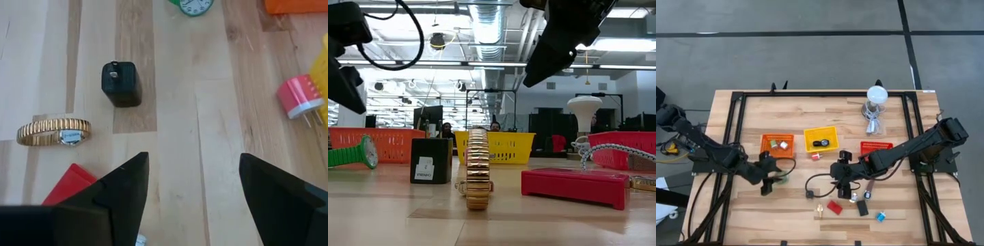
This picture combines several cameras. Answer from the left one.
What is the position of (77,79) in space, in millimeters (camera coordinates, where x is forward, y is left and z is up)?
(257, 97, 50)

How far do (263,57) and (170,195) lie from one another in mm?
185

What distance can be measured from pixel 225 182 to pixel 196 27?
0.184 metres

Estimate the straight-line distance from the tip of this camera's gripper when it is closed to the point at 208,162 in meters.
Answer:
0.117

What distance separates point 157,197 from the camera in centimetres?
21.2

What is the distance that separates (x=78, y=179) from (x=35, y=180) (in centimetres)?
5.2

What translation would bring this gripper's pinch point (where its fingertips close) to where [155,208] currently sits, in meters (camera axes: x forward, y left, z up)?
(0.101, 0.023, -0.061)

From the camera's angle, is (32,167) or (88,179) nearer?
(88,179)

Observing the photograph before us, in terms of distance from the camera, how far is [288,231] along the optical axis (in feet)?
0.218

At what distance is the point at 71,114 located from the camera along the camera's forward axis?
0.244 meters

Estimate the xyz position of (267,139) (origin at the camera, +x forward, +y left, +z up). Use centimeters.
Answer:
(22.3, -10.6, -1.7)

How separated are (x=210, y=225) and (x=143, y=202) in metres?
0.135

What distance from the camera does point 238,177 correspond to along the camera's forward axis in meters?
0.214

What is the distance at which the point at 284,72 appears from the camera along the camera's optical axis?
24.4 cm

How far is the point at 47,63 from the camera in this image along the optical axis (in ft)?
0.870

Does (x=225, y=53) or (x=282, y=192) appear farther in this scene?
(x=225, y=53)

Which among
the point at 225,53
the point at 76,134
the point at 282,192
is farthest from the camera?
the point at 225,53

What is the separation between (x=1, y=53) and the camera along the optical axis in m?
0.272

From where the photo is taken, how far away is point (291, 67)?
9.68 inches

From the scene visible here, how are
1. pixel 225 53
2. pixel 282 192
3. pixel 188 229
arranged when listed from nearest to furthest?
pixel 282 192
pixel 188 229
pixel 225 53

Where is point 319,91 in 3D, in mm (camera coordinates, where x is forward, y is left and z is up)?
(209, -152, 31)

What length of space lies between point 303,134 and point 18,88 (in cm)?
31.3

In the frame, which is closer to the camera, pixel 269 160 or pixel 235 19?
pixel 269 160

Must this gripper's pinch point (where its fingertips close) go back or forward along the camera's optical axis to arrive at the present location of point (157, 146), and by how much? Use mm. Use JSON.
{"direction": "forward", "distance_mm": 119}

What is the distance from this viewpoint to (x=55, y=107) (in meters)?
0.247

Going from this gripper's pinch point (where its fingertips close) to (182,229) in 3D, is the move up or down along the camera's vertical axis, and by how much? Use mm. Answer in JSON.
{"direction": "down", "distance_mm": 78}

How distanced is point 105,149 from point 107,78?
2.82 inches
